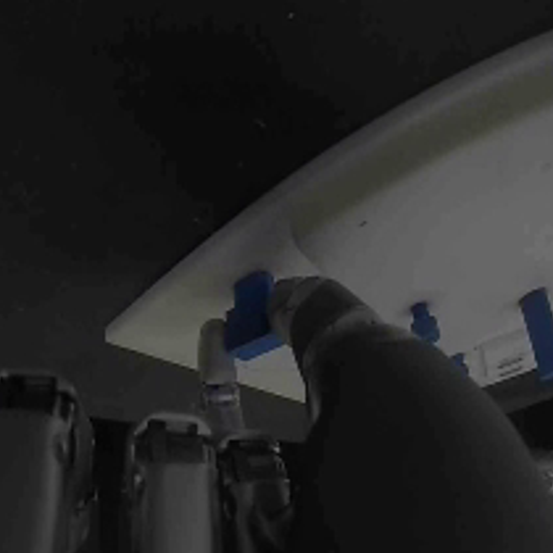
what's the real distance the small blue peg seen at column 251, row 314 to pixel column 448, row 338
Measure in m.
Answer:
0.130 m.
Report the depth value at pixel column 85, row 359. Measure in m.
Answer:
0.196 m.
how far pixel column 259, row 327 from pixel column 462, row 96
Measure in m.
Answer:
0.095 m.
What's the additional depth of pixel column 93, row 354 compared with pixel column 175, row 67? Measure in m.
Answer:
0.104 m.
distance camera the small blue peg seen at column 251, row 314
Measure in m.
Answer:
0.140 m.
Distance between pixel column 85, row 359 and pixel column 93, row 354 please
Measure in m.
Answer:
0.009 m.
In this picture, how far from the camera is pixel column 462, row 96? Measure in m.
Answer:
0.094 m.
